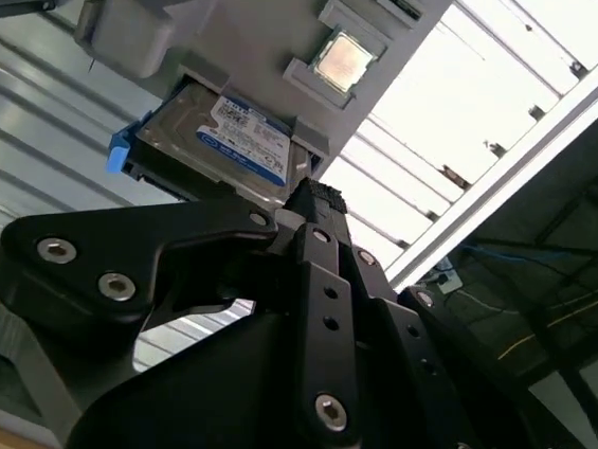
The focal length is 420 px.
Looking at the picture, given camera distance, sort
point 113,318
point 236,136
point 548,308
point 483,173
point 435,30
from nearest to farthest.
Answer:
point 113,318 < point 236,136 < point 435,30 < point 483,173 < point 548,308

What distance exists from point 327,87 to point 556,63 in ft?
0.583

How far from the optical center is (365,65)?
1.010ft

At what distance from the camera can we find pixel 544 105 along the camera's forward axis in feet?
1.118

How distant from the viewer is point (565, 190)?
49.87 inches

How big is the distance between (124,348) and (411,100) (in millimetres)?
318

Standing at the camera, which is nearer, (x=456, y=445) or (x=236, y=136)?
(x=456, y=445)

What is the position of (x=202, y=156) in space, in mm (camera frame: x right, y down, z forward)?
(-51, -36, 220)

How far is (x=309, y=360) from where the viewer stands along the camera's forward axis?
0.240ft

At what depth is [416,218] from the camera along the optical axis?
39.8 centimetres

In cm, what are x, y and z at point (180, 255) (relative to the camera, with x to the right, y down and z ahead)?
(-2.7, 0.7, 9.5)

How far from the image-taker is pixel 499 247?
1.365 meters

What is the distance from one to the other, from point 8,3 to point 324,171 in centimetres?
24.9

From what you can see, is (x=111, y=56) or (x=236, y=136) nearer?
(x=111, y=56)

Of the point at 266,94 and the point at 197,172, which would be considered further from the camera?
the point at 266,94

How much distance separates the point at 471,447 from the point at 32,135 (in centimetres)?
40.9

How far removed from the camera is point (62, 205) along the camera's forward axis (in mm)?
398

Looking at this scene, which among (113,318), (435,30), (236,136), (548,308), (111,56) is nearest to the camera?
(113,318)

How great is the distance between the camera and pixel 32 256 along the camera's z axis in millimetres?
69

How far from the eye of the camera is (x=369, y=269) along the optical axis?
0.127 meters

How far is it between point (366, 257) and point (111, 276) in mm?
81

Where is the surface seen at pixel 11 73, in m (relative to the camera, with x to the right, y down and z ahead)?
(-0.236, -0.124, 0.335)

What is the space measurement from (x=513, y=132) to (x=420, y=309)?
0.970 feet
